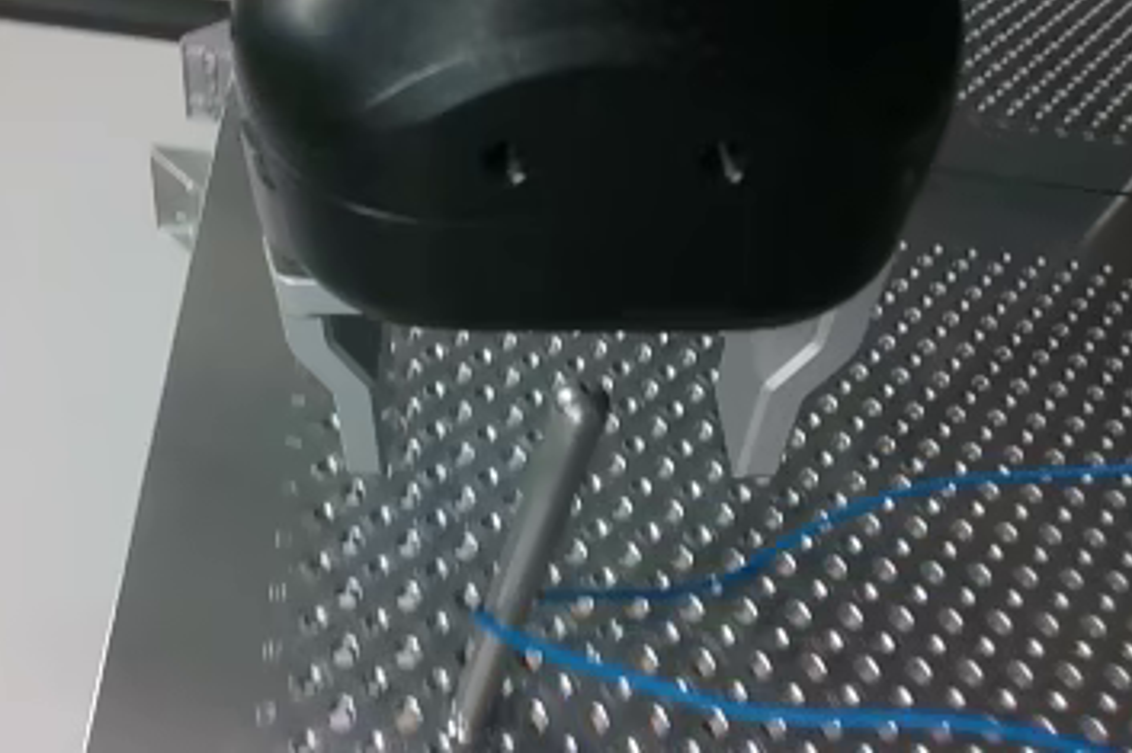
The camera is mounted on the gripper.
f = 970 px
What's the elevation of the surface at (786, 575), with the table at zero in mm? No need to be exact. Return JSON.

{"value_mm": 0}

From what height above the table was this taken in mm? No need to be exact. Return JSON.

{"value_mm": 298}

